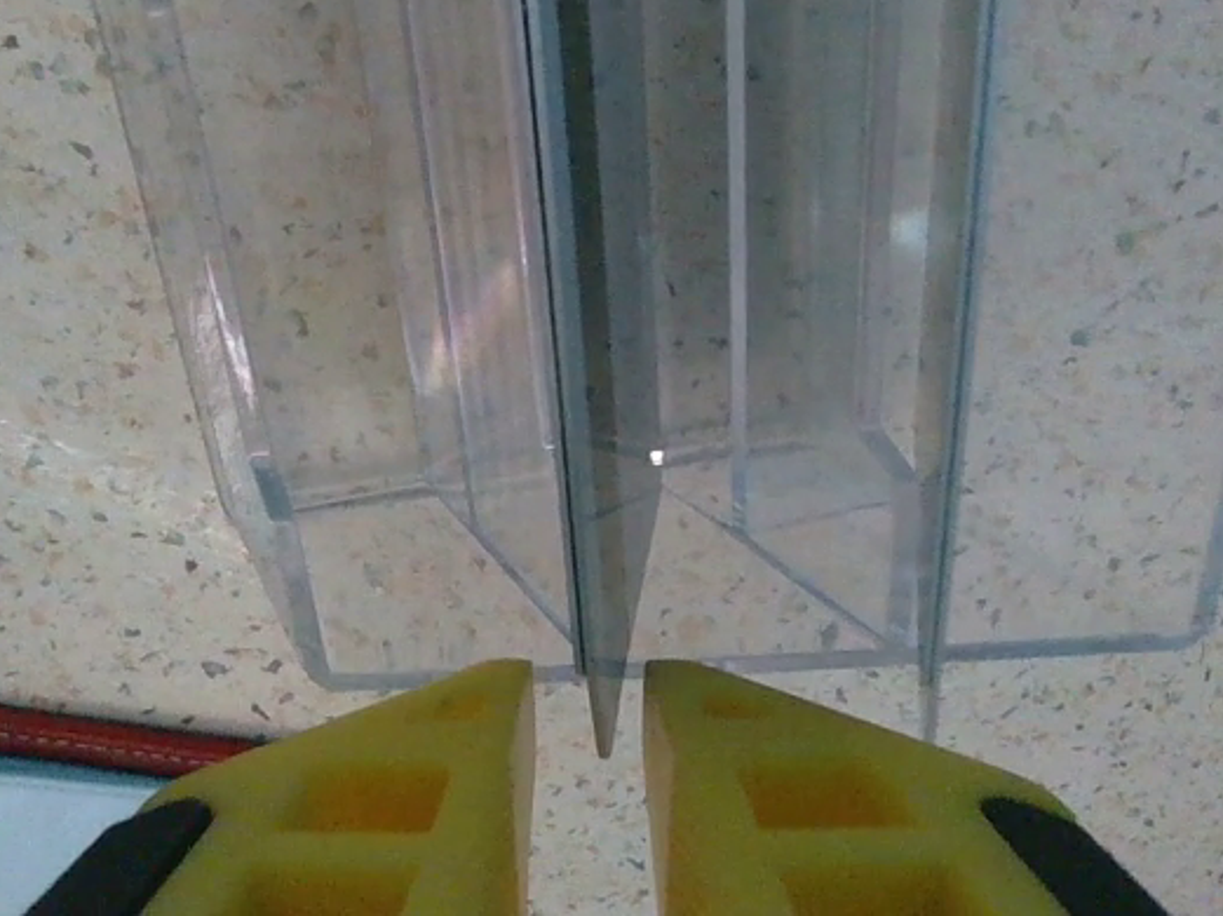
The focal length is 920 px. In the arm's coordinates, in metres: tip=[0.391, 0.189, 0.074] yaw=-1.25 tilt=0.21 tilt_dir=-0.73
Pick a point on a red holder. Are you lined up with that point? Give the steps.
Red holder: pixel (8, 729)
Where the gripper would land: (515, 449)
Offset right in the image: about -0.086 m
Offset up in the image: about -0.043 m
Image right, in the arm's axes = (cos(yaw), sin(yaw)) = (cos(-1.25), sin(-1.25)) = (0.315, -0.949)
Image up, in the arm's axes = (-sin(yaw), cos(yaw)) = (0.949, 0.315)
Move = offset right * image right + offset up * image up = -0.086 * (0.315, -0.949) + (-0.043) * (0.949, 0.315) = (-0.068, 0.068) m
Goal = tip + move = (0.391, 0.189) + (-0.068, 0.068) = (0.323, 0.257) m
Distance to move = sqrt((-0.068)^2 + 0.068^2) = 0.096 m
Lined up (within 0.02 m)? 0.096 >= 0.02, so no
